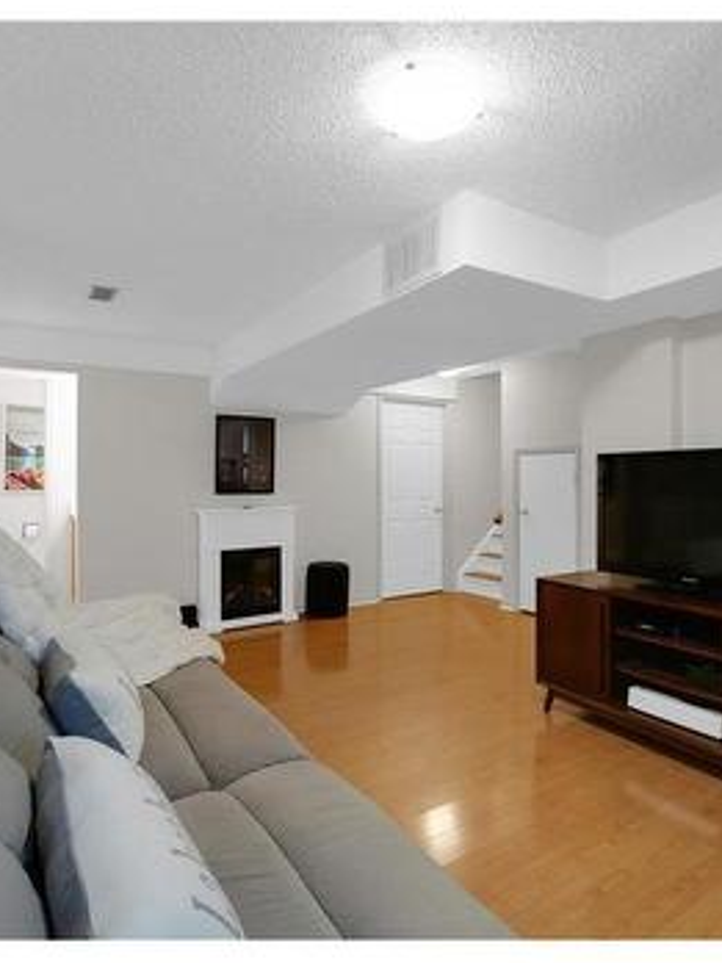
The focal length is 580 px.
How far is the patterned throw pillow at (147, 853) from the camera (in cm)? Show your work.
Endpoints: (43, 903), (232, 903)
True size ≈ 24.7 cm
Size in the image = 232 − 43 = 189 px
Depth = focal length × true size ÷ size in the image = 580 × 24.7 ÷ 189 = 75.8 cm
